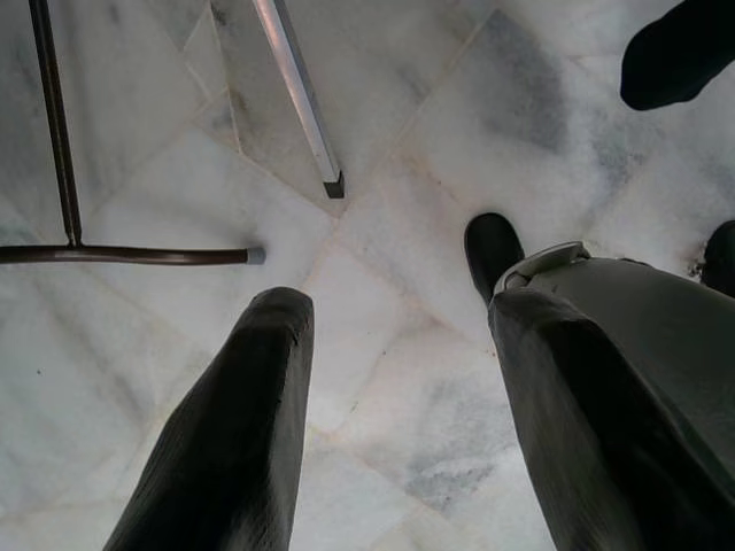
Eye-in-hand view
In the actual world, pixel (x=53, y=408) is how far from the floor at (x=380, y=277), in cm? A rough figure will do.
Approximately 61 cm.
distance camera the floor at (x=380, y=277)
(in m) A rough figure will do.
Approximately 0.66 m.
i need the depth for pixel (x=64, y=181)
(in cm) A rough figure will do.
Approximately 55 cm.
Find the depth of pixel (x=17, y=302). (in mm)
Approximately 763 mm.
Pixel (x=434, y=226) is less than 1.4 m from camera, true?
Yes.
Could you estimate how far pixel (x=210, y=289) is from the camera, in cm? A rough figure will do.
Approximately 70 cm.
